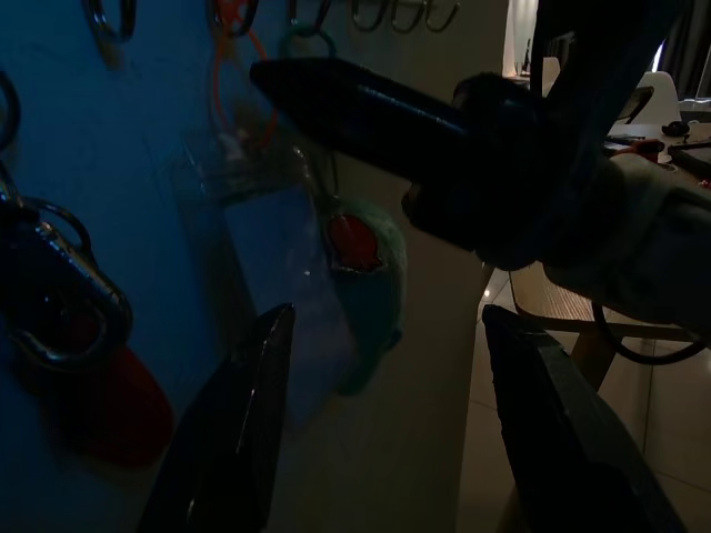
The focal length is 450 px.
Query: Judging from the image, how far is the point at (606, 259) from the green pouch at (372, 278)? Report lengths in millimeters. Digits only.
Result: 96
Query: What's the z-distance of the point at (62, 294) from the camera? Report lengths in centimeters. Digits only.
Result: 9.9
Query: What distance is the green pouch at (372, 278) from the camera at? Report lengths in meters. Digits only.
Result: 0.204
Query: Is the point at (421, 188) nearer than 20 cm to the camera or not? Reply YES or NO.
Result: YES
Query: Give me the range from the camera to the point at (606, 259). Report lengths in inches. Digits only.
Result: 6.9
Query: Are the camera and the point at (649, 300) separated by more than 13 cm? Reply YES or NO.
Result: YES
